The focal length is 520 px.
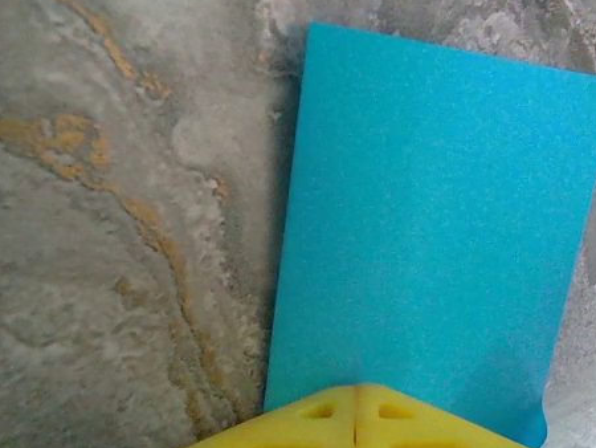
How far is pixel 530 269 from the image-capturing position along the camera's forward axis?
0.330 feet

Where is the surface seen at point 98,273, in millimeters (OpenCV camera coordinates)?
(-22, 6, 60)

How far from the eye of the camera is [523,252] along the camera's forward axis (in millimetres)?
97

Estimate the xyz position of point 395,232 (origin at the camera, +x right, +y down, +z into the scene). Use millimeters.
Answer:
(15, 1, 80)

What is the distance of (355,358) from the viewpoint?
86 millimetres

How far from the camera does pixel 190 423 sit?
73 mm

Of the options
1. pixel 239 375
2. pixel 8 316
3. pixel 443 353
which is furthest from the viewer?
pixel 443 353

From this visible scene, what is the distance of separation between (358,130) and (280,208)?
15 mm

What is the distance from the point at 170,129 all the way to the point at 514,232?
0.065m

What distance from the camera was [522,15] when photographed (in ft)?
0.299

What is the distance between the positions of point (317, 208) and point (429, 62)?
0.026m

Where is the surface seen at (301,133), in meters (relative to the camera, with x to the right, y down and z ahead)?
(0.001, -0.012, 0.068)

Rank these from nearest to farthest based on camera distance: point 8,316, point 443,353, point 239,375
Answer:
point 8,316, point 239,375, point 443,353

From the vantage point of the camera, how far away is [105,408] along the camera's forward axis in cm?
6.5

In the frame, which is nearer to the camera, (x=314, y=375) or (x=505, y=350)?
(x=314, y=375)

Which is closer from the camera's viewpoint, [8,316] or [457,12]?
[8,316]

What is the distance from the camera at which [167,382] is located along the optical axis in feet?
0.227

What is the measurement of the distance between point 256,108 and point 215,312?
0.027 m

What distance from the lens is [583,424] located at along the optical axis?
176mm

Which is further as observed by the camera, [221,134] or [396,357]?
[396,357]

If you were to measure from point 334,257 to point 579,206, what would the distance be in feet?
0.193

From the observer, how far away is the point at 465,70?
0.252 feet

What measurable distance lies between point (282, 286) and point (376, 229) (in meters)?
0.017
